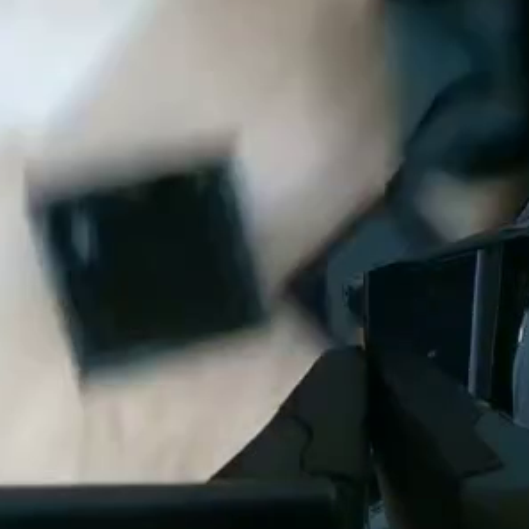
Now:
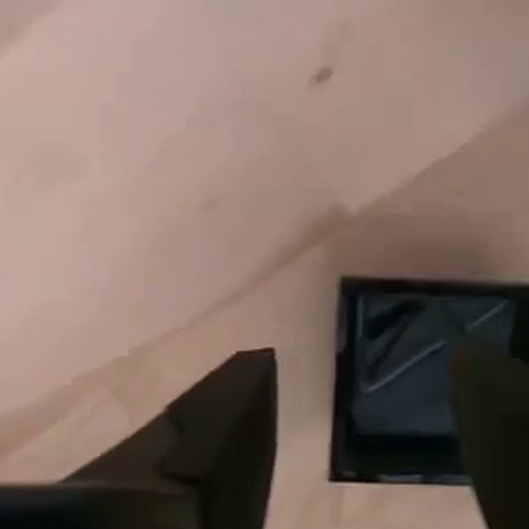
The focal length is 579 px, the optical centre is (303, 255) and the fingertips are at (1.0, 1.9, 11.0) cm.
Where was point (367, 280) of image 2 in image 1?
[67, 190]
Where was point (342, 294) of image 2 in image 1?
[50, 210]
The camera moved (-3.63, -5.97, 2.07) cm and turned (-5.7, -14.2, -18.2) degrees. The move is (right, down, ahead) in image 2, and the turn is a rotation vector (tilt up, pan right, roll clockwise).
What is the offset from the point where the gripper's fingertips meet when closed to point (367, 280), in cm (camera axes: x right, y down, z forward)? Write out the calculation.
In image 1: (67, 190)
Lens distortion: small
Without the rotation = (67, 190) rotated by (5.7, 14.2, 18.2) degrees = (256, 91)
Disparity in y = 91 − 280 = -189 px
Pixels from centre = 91 − 255 = -164 px
Depth = (focal length × move down − pixels from centre × move ahead) ÷ disparity = (579 × (-5.97) − (-164) × 2.07) ÷ (-189) = (-3456.63 − (-339.48)) ÷ (-189) = -3117.15 ÷ (-189) = 16.5 cm
Right of the camera = (x − centre x) × depth ÷ focal length = (367 − 303) × 16.5 ÷ 579 = 1.8 cm
Down from the camera = (y − centre y) × depth ÷ focal length = (280 − 255) × 16.5 ÷ 579 = 0.7 cm
Offset = (right, down, depth) − fingertips = (1.8, 0.7, 16.5) − (1.0, 1.9, 11.0) = (0.8, -1.2, 5.5) cm
Between the fingers? no
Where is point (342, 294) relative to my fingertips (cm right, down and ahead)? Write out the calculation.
In image 1: (50, 210)
Lens distortion: small
Without the rotation = (50, 210) rotated by (5.7, 14.2, 18.2) degrees = (236, 106)
Disparity in y = 106 − 294 = -188 px
Pixels from centre = 106 − 255 = -149 px
Depth = (focal length × move down − pixels from centre × move ahead) ÷ disparity = (579 × (-5.97) − (-149) × 2.07) ÷ (-188) = (-3456.63 − (-308.43)) ÷ (-188) = -3148.2 ÷ (-188) = 16.7 cm
Right of the camera = (x − centre x) × depth ÷ focal length = (342 − 303) × 16.7 ÷ 579 = 1.1 cm
Down from the camera = (y − centre y) × depth ÷ focal length = (294 − 255) × 16.7 ÷ 579 = 1.1 cm
Offset = (right, down, depth) − fingertips = (1.1, 1.1, 16.7) − (1.0, 1.9, 11.0) = (0.1, -0.8, 5.7) cm
Between the fingers? no
